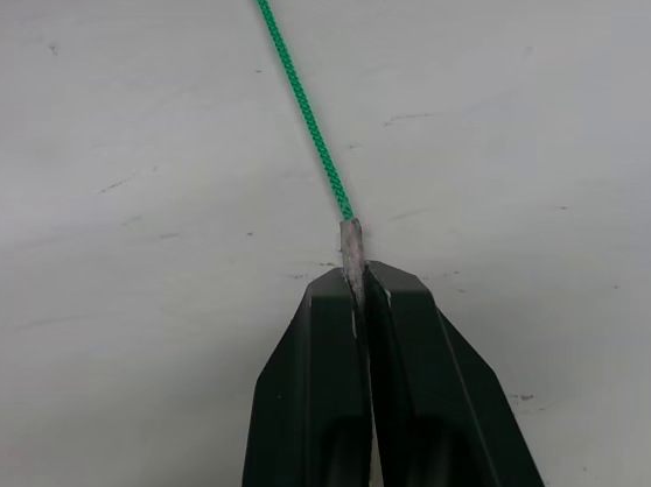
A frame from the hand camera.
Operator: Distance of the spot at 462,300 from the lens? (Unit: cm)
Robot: I'd say 11 cm.
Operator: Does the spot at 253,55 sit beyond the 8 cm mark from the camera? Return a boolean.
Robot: True
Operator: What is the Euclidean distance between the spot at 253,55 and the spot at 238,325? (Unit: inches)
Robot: Close to 3 in.
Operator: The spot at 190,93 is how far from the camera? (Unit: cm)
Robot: That's 12 cm.
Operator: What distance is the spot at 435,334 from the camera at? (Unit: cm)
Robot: It's 7 cm away.
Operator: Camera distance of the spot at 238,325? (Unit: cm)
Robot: Depth: 10 cm.
